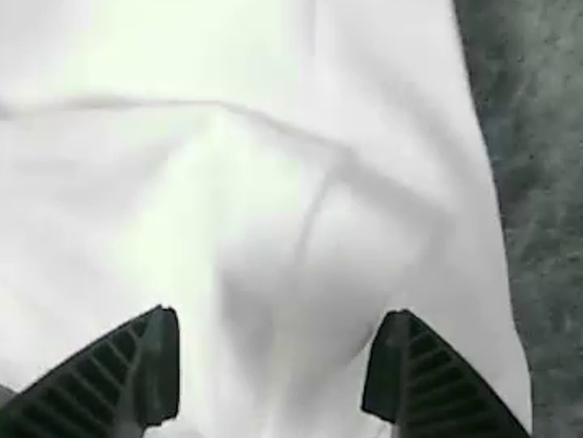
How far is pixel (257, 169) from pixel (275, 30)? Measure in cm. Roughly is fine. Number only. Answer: 3
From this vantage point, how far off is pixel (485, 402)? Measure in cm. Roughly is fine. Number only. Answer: 11
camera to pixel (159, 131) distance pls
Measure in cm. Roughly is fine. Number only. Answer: 16
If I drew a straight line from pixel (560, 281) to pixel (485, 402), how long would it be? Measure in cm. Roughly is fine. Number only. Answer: 9
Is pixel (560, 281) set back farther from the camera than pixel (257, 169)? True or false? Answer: true
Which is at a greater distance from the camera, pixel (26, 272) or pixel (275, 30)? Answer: pixel (26, 272)
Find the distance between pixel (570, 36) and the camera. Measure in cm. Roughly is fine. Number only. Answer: 16
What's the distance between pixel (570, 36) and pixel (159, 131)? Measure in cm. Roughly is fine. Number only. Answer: 9
